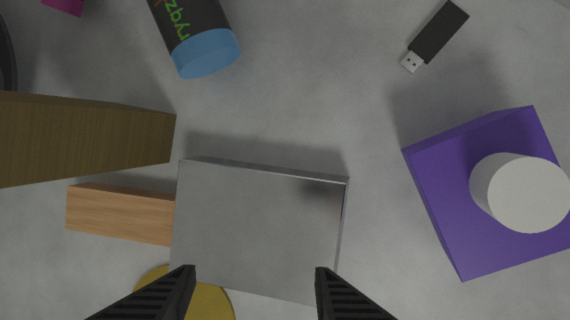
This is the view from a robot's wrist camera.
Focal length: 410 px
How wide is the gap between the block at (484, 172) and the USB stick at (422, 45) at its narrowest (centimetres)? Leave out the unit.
4.7

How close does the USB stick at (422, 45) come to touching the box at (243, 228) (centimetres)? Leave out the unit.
8.8

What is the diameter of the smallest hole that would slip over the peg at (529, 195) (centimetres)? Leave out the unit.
3.5

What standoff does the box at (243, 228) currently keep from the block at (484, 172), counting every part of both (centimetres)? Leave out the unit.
4.2

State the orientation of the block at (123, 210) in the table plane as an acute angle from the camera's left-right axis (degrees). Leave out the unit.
6

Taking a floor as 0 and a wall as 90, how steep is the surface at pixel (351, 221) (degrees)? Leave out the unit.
0

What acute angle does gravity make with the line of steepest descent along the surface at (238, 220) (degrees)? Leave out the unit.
90

